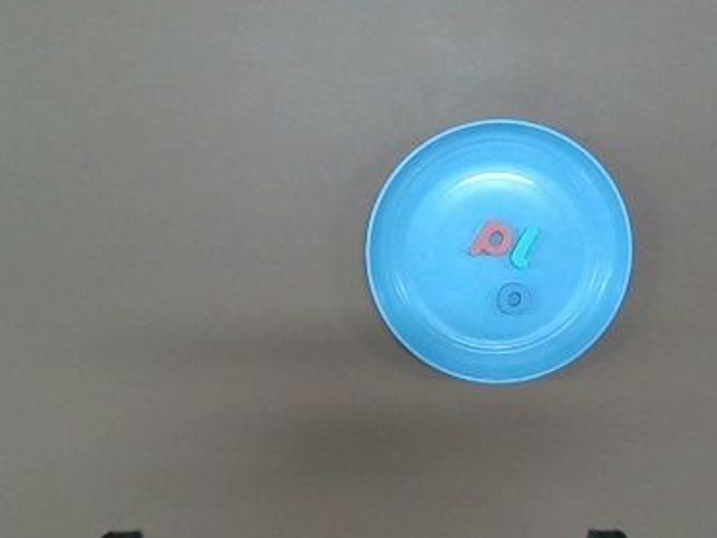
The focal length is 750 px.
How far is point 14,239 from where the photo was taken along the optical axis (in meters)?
0.598

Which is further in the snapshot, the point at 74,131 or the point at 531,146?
the point at 74,131

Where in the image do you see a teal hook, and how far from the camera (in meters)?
(523, 246), 0.560 meters

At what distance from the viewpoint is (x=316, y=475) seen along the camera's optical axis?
1.981ft

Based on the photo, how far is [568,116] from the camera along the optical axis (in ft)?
1.818

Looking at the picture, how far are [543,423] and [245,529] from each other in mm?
256

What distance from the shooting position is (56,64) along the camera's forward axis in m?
0.578

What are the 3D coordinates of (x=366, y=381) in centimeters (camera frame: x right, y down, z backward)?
(0.7, 8.9, -59.1)

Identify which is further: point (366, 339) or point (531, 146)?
point (366, 339)

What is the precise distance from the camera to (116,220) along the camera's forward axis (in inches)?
23.22

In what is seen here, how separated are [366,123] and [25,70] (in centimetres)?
26.0

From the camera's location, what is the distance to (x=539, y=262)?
1.849ft

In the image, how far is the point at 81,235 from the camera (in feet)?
1.947

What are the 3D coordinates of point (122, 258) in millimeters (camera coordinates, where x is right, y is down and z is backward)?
(-182, -8, -593)

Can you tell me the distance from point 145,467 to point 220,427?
0.231 ft

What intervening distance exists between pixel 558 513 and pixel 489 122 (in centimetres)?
31.9

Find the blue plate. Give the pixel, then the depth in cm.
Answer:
(429, 314), 57.2 cm

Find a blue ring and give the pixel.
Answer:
(510, 302)

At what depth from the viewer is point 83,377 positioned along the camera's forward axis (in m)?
0.608
